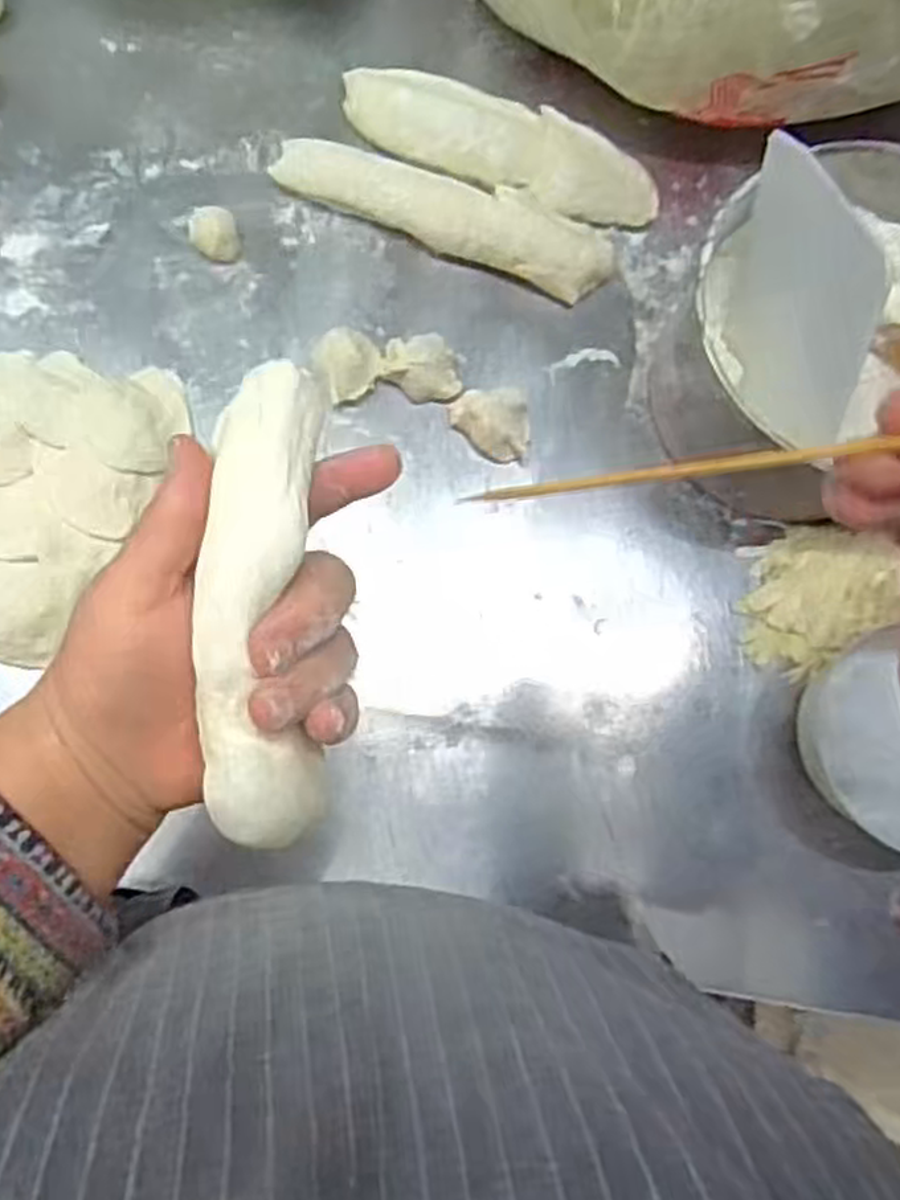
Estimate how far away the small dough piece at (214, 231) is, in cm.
56.7
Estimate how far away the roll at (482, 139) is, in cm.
57.5
